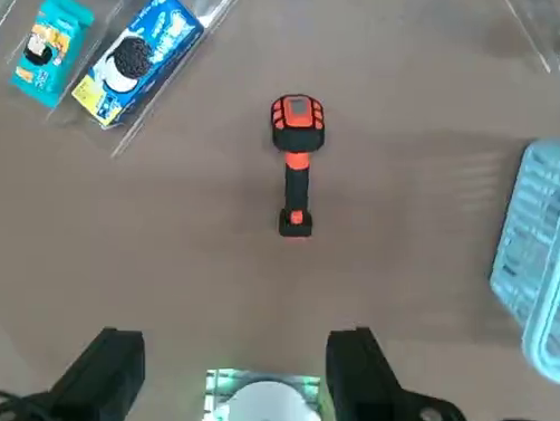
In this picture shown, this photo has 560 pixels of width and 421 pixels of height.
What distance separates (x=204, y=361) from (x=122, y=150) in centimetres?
38.4

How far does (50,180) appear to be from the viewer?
2.128ft

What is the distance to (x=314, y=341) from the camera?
29.23 inches

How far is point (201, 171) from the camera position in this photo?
65.1cm

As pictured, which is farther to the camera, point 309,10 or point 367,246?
point 367,246

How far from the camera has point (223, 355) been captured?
0.747 meters

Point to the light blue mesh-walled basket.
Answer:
[558, 262]

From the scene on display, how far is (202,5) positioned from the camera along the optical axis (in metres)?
0.582

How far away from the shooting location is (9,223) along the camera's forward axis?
667 millimetres

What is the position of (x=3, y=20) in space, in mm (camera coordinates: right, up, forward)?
(-387, 266, 580)

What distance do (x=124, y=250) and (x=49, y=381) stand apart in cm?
29.8

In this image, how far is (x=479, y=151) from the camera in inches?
25.74

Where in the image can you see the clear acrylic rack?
(74, 63)

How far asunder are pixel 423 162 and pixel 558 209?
7.33 inches

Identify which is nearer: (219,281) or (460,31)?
(460,31)

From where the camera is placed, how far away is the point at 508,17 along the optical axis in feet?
1.966

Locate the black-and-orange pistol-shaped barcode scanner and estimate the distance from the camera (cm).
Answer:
[293, 162], 57.5 cm

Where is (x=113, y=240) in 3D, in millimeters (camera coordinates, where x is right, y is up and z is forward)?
(-266, -48, 680)

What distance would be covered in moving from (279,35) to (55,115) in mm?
348

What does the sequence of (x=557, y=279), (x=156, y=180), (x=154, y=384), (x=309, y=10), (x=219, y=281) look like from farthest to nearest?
(x=154, y=384)
(x=219, y=281)
(x=156, y=180)
(x=309, y=10)
(x=557, y=279)
